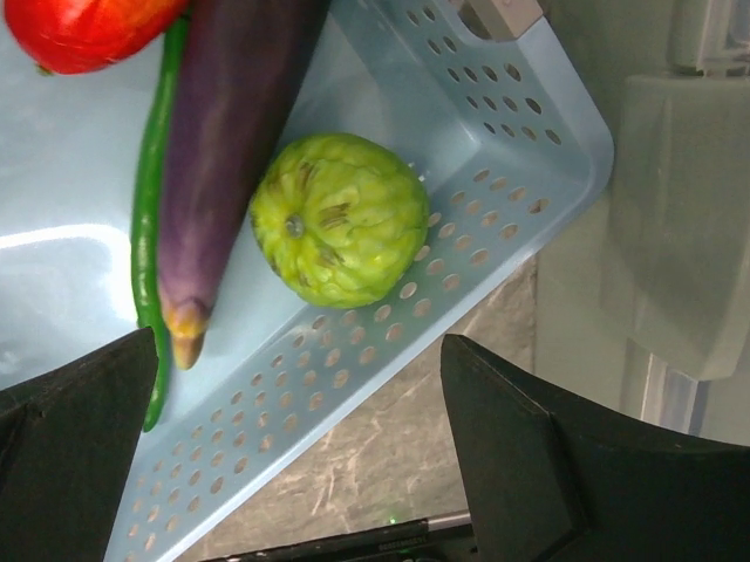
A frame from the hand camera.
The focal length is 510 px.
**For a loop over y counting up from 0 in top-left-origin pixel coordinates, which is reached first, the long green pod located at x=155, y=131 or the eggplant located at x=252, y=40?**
The eggplant

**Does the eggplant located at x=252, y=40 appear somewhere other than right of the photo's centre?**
Yes

